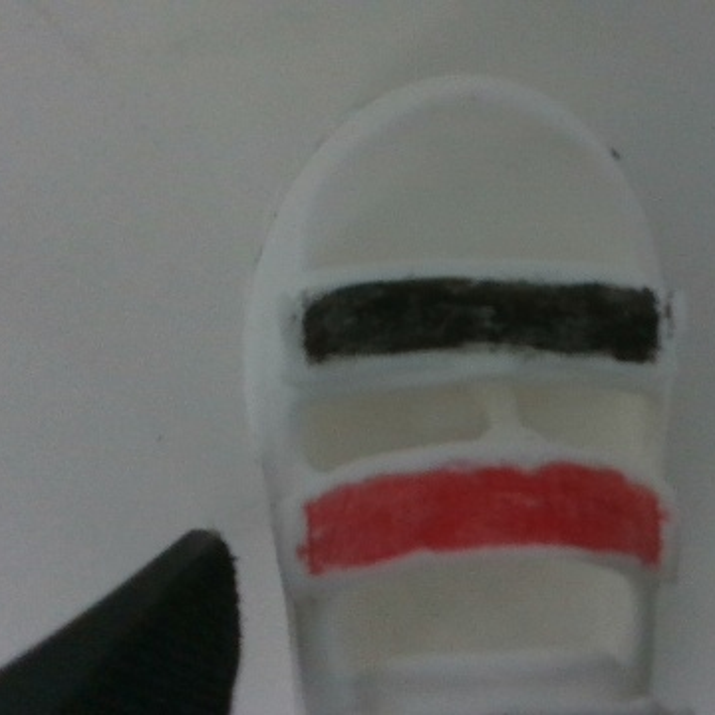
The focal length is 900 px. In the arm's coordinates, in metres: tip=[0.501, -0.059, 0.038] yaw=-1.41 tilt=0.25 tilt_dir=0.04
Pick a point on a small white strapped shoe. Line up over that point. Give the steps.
Small white strapped shoe: at (465, 398)
Where the gripper would land: (505, 595)
Error right in the picture ≈ -0.006 m
Error up in the picture ≈ 0.028 m
Picture right, in the arm's axes = (cos(yaw), sin(yaw)) = (cos(-1.41), sin(-1.41)) = (0.160, -0.987)
Picture up, in the arm's axes = (-sin(yaw), cos(yaw)) = (0.987, 0.160)
Move = error right × picture right + error up × picture up = -0.006 × (0.160, -0.987) + 0.028 × (0.987, 0.160) = (0.027, 0.010) m
Goal = tip + move = (0.501, -0.059) + (0.027, 0.010) = (0.528, -0.049) m
Distance to move = √(0.027² + 0.010²) = 0.029 m
Lined up before the move (within 0.02 m)? 0.029 ≥ 0.02, so no
